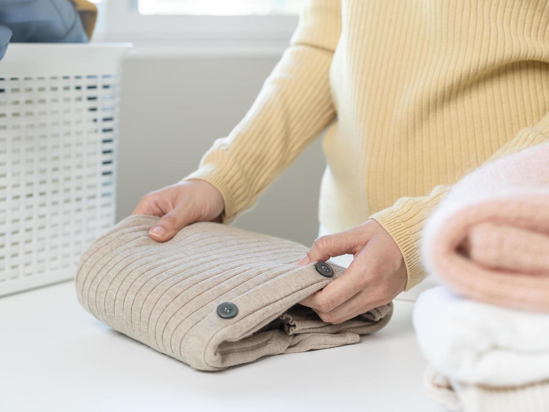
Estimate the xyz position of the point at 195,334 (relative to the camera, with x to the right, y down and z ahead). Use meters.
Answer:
(-0.06, 0.10, 0.50)

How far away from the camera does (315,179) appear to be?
4.63 feet

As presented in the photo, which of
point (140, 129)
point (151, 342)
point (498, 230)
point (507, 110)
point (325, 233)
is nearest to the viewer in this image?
point (498, 230)

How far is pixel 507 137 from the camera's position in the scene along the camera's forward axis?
0.70 m

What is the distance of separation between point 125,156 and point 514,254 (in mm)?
1089

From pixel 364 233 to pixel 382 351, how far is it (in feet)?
0.36

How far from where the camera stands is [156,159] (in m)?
1.31

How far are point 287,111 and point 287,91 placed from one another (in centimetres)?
3

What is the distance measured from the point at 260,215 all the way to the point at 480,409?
1.09m

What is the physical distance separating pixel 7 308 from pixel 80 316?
10 centimetres

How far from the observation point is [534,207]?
310 mm

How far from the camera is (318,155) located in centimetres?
140

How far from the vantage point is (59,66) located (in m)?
0.77

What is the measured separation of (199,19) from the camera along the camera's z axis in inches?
54.9

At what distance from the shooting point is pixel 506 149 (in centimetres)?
58

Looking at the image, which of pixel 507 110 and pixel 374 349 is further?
pixel 507 110

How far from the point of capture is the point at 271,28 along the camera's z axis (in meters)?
1.42

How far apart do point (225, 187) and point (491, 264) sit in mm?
487

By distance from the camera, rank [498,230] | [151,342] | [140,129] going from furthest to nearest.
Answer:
[140,129] → [151,342] → [498,230]

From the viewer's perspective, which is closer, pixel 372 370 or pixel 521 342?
pixel 521 342

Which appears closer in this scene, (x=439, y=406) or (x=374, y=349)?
(x=439, y=406)

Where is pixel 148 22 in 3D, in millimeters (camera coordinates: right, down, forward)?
(-278, -405, 1371)

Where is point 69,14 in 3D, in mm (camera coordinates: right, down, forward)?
(-255, -237, 769)
